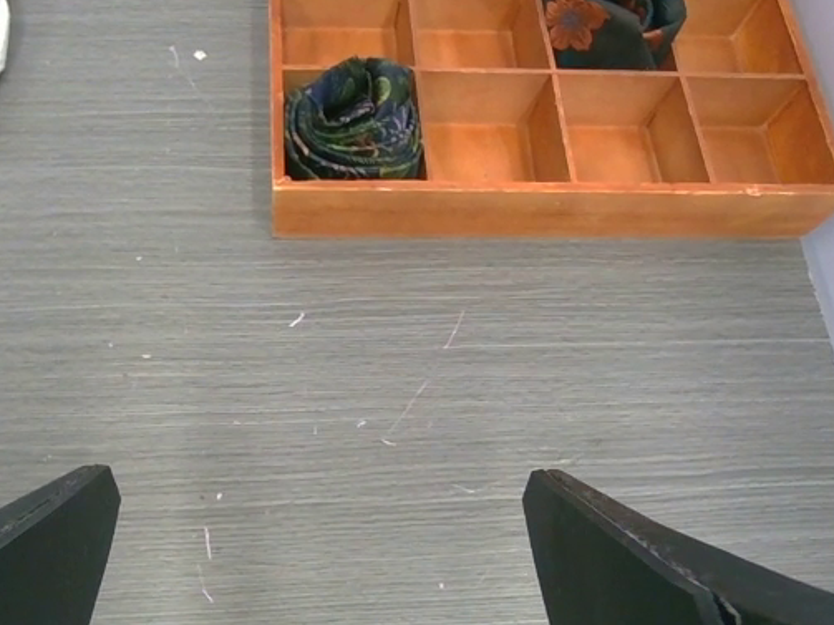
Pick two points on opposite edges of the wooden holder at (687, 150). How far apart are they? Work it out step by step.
Physical size ≈ 34.5 cm
Edges: (272, 114), (826, 114)
Size in pixels = 826 − 272 = 554 px
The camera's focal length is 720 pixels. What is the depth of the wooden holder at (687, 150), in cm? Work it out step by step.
Depth = focal length × physical size / size in pixels = 720 × 34.5 / 554 = 44.8 cm
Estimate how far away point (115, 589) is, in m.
0.360
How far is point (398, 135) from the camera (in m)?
0.402
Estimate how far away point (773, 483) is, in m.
0.404
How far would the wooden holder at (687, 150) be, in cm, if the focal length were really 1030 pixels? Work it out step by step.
Depth = focal length × physical size / size in pixels = 1030 × 34.5 / 554 = 64.1 cm
